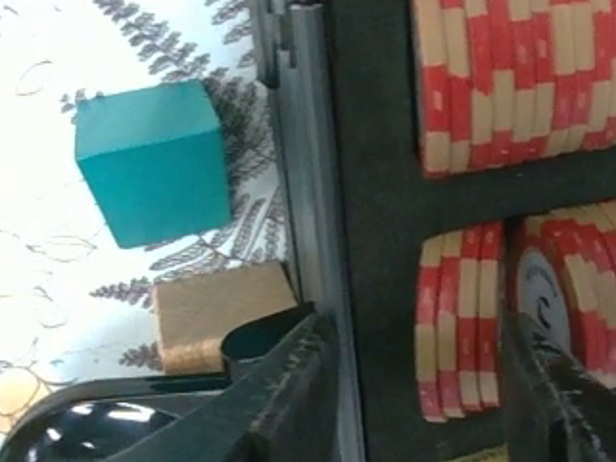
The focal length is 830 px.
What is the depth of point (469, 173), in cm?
14.4
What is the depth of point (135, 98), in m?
0.17
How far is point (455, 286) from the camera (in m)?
0.14
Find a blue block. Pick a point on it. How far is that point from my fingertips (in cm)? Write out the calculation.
Where the fingertips would meet: pixel (419, 330), depth ≈ 14.9 cm
Blue block: pixel (148, 131), depth ≈ 14.7 cm
Forward = object depth - fingertip depth = 14.7 - 14.9 = -0.2 cm
Right of the fingertips ≈ -4.8 cm
Down from the fingertips ≈ -3.5 cm
Total distance = √(forward² + right² + down²) = √((-0.2)² + (-4.8)² + (-3.5)²) = 5.9 cm
